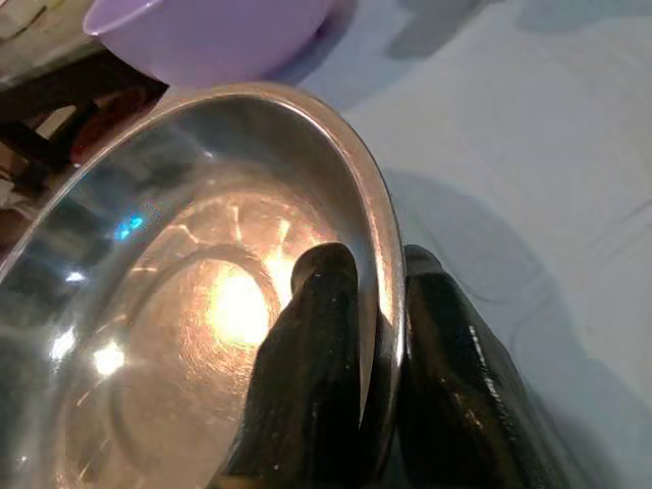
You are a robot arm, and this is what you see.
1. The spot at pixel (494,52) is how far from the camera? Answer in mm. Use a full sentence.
The range from the camera to the spot at pixel (494,52) is 145 millimeters.
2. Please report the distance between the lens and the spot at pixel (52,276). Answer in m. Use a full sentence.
The camera is separated from the spot at pixel (52,276) by 0.161 meters.
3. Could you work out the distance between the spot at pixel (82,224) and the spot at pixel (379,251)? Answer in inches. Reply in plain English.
Straight-line distance, the spot at pixel (82,224) to the spot at pixel (379,251): 5.4 inches.
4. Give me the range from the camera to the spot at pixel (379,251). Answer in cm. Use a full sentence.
Measured from the camera, the spot at pixel (379,251) is 7.8 centimeters away.
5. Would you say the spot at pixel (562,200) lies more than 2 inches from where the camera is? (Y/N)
Y
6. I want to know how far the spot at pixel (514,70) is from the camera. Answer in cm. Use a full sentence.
The spot at pixel (514,70) has a depth from the camera of 13.7 centimeters.
